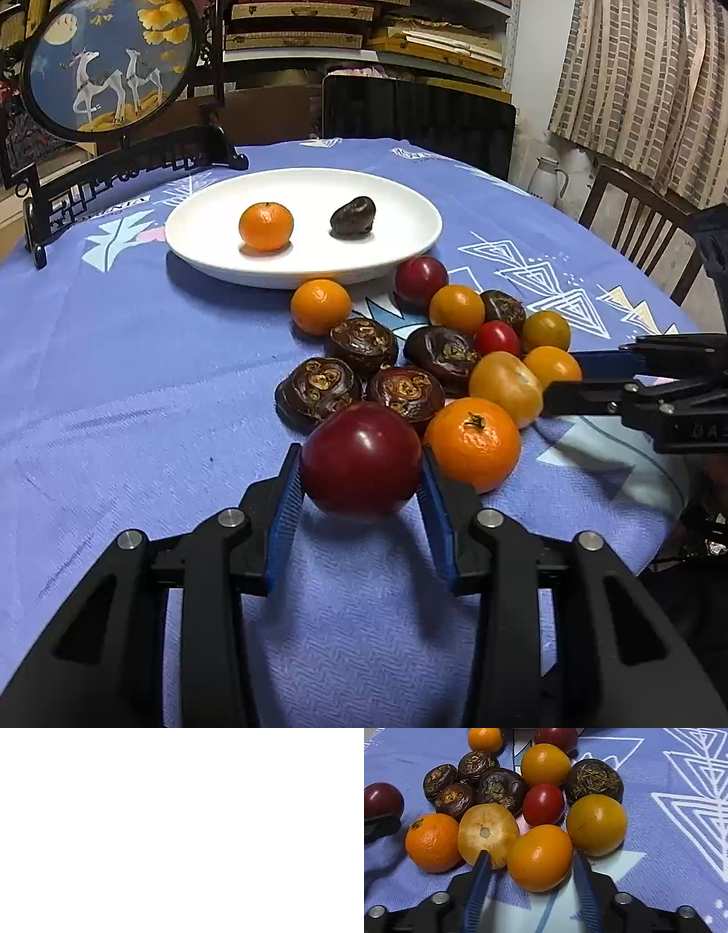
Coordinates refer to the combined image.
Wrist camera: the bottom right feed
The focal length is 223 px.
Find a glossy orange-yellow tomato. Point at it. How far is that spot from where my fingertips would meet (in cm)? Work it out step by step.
Where the fingertips would meet: at (535, 861), depth ≈ 12.9 cm
Glossy orange-yellow tomato: at (540, 858), depth ≈ 11.5 cm
Forward = object depth - fingertip depth = 11.5 - 12.9 = -1.4 cm
Right of the fingertips ≈ 0.2 cm
Down from the fingertips ≈ -0.6 cm
Straight-line distance = √(forward² + right² + down²) = √((-1.4)² + 0.2² + (-0.6)²) = 1.5 cm
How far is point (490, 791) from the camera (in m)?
0.171
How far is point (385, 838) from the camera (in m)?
0.192
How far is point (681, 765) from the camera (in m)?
0.160
